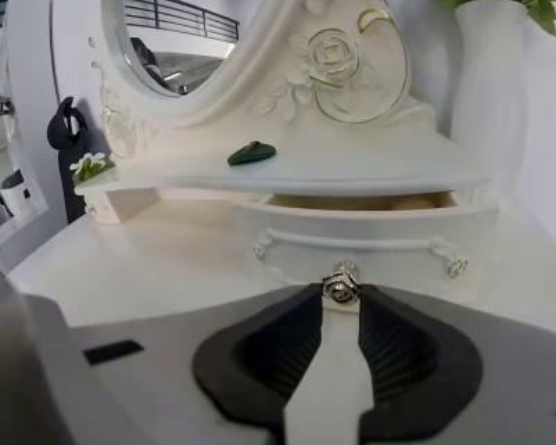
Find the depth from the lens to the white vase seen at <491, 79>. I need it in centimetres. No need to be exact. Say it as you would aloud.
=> ten centimetres
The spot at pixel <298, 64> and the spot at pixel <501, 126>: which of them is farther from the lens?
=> the spot at pixel <298, 64>
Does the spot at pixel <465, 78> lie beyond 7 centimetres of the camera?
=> yes
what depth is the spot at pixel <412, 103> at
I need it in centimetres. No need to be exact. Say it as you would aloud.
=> eighteen centimetres
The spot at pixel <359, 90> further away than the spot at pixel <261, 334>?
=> yes
